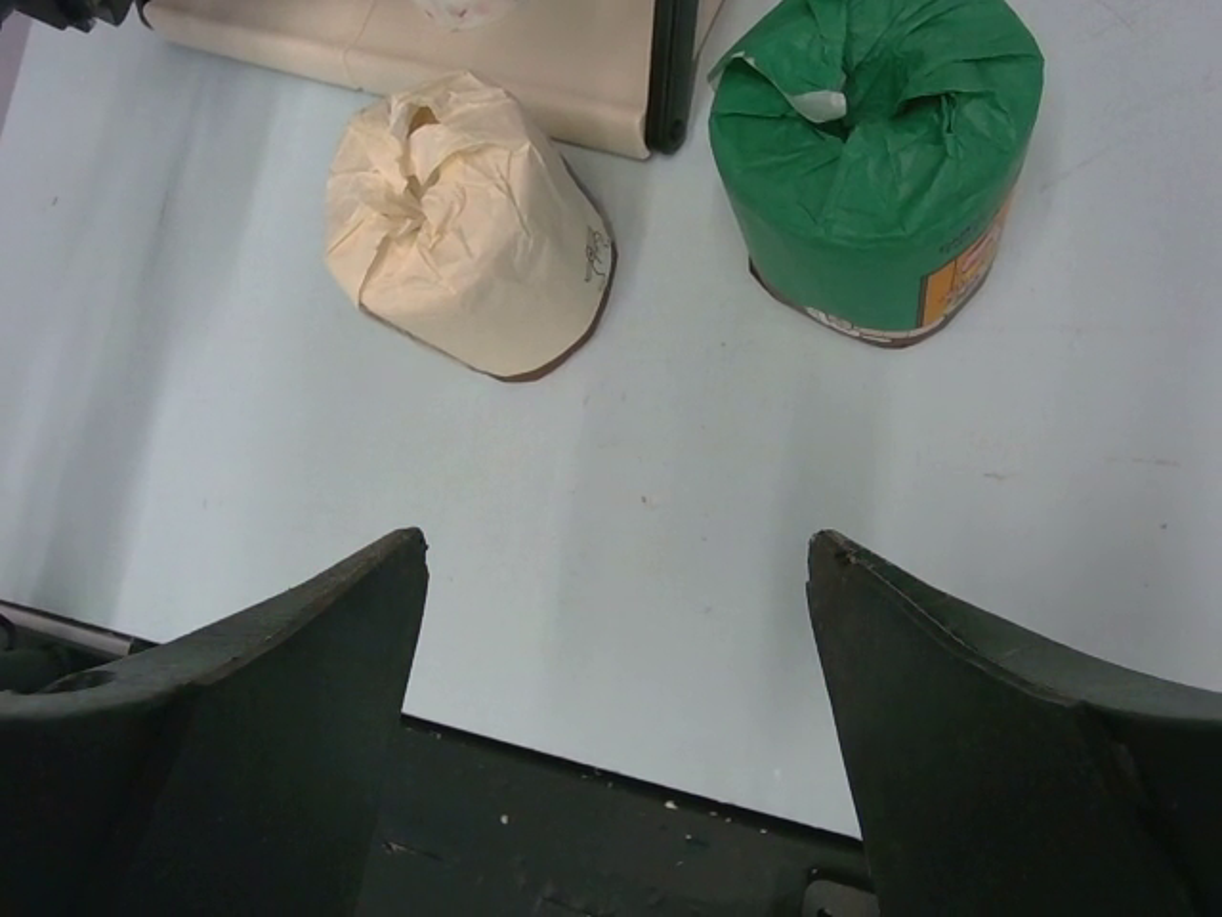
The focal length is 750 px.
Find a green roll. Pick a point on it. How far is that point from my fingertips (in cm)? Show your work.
Where the fingertips would meet: at (613, 548), depth: about 14.9 cm
Green roll: at (871, 125), depth: about 24.6 cm
Forward = object depth - fingertip depth = 24.6 - 14.9 = 9.7 cm
Right of the fingertips: about 8.5 cm
Down from the fingertips: about -12.9 cm
Total distance = sqrt(forward^2 + right^2 + down^2) = sqrt(9.7^2 + 8.5^2 + (-12.9)^2) = 18.2 cm
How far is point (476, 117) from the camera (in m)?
0.310
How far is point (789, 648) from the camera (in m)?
0.341
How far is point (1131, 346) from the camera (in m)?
0.310
